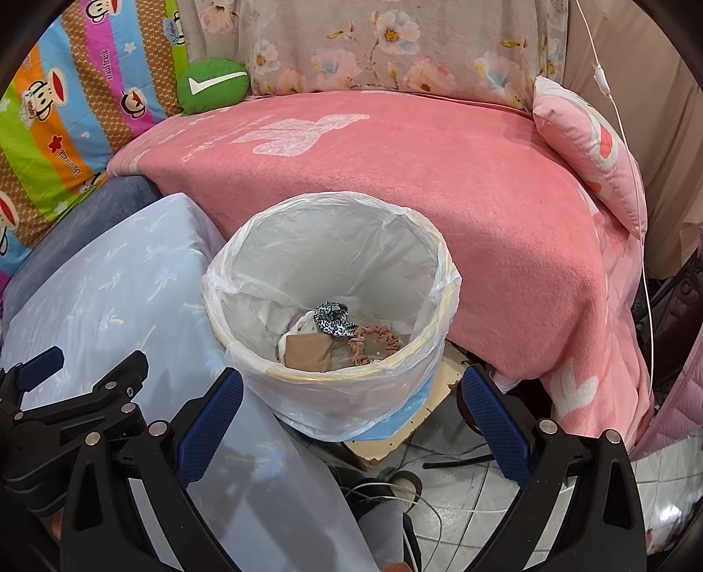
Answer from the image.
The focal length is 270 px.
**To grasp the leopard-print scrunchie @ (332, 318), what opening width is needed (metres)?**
0.048 m.

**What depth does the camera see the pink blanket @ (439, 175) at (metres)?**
0.318 m.

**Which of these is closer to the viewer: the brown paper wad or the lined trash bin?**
The brown paper wad.

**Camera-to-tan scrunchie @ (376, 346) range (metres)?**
0.372 m.

